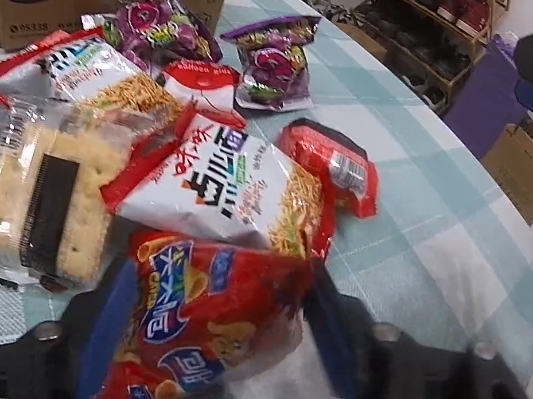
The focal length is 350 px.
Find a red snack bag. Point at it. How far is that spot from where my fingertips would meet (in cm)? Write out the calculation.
Where the fingertips would meet: pixel (217, 263), depth ≈ 13.1 cm
Red snack bag: pixel (324, 151), depth ≈ 23.6 cm
Forward = object depth - fingertip depth = 23.6 - 13.1 = 10.5 cm
Right of the fingertips ≈ 7.4 cm
Down from the fingertips ≈ -4.9 cm
Distance = √(forward² + right² + down²) = √(10.5² + 7.4² + (-4.9)²) = 13.7 cm
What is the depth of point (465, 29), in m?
1.383
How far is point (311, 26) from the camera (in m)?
0.301
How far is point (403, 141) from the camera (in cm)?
35.5
